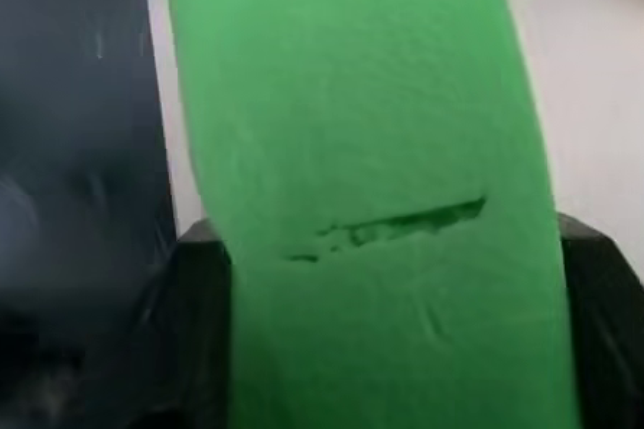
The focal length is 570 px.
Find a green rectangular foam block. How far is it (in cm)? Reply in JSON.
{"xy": [363, 187], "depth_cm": 6.7}
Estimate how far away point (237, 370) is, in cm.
6.7
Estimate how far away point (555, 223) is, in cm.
7.0
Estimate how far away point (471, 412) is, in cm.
6.5
